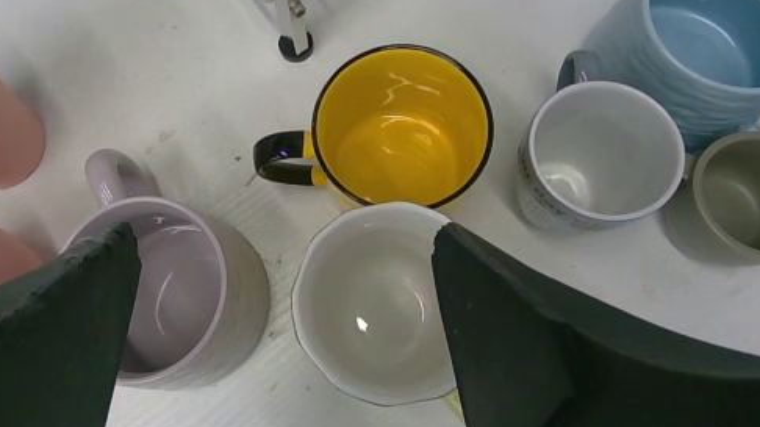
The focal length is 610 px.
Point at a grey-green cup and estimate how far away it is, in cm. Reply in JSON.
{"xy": [729, 213], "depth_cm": 34.0}
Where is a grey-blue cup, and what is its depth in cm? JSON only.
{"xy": [698, 35], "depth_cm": 36.9}
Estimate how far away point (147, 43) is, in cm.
42.9
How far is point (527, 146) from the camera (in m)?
0.285
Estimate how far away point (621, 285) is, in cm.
34.3
